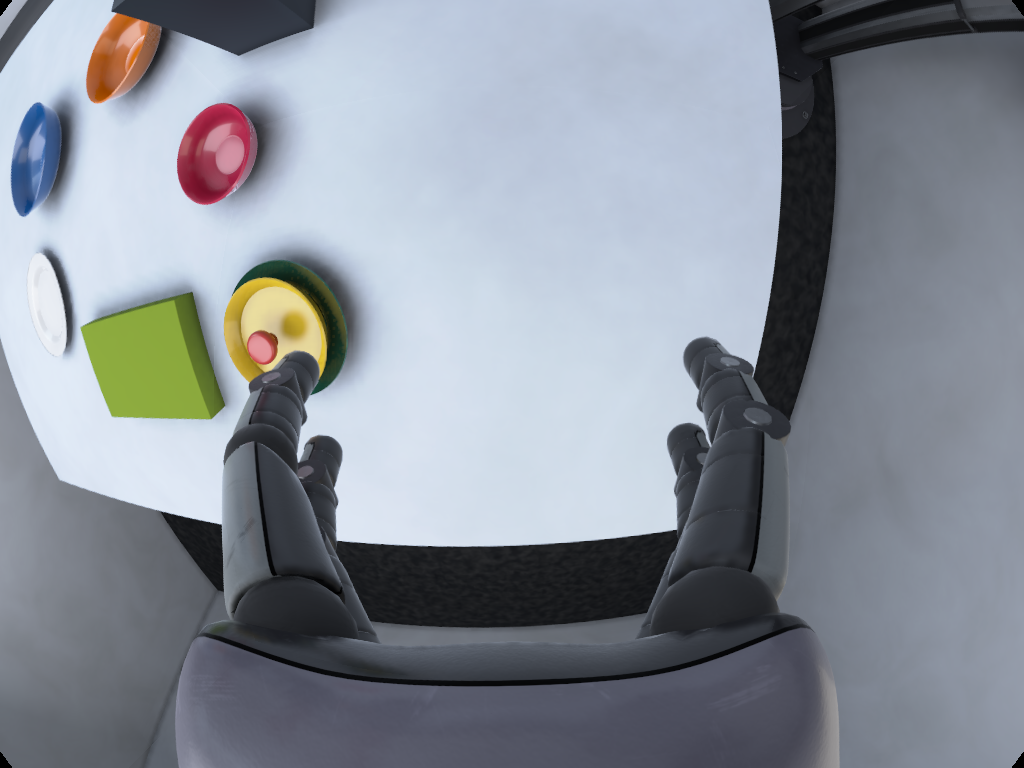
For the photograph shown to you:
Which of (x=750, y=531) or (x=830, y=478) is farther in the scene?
(x=830, y=478)

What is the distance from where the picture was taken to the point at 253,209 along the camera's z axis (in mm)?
288

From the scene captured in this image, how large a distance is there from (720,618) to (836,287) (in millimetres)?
1557

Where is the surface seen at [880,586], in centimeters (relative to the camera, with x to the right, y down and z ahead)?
(122.6, 67.3, 70.0)

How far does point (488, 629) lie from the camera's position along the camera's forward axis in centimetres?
192.8

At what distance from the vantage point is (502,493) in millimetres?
451

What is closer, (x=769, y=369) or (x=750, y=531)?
(x=750, y=531)

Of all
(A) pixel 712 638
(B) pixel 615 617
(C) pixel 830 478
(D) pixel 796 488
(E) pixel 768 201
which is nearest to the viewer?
(A) pixel 712 638

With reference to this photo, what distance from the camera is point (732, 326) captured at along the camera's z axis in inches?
14.20

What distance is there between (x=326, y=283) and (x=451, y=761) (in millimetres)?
378

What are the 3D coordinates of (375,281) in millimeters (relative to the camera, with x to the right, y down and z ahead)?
(-128, -96, 332)

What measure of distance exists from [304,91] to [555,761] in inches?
16.61

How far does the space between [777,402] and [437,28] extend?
161.0cm

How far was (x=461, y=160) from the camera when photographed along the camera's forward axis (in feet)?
0.938

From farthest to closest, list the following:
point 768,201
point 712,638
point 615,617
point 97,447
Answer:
point 615,617 → point 97,447 → point 768,201 → point 712,638

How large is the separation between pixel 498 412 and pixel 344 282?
205 mm

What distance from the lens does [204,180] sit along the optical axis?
25.4 centimetres

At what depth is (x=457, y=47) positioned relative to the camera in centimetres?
23.6

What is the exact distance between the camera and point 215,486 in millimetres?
449

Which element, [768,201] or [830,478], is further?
[830,478]

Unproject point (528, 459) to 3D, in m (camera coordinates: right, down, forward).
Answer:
(0.019, 0.086, 0.428)

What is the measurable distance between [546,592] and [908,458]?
1720 millimetres

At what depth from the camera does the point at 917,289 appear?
63.0cm
